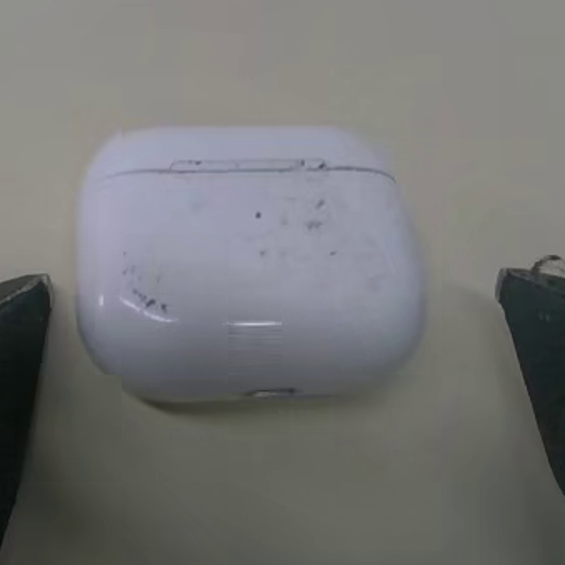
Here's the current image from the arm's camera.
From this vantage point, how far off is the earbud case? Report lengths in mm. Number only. 85
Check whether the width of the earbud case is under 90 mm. Yes
